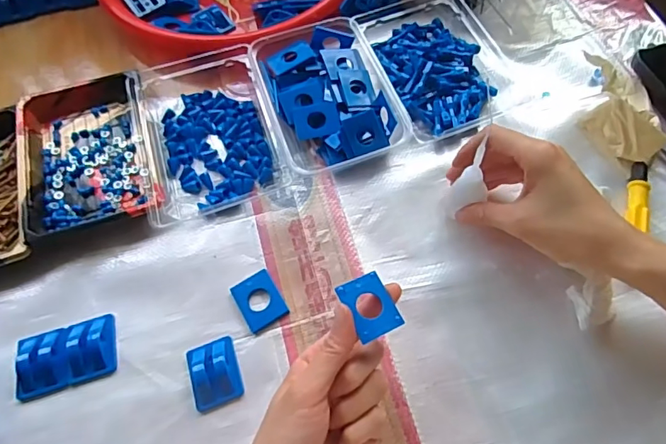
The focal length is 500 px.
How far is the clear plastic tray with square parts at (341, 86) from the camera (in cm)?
47.2
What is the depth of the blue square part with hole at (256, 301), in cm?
39.0
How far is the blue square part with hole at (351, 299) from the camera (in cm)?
32.4
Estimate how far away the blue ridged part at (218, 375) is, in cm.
35.9
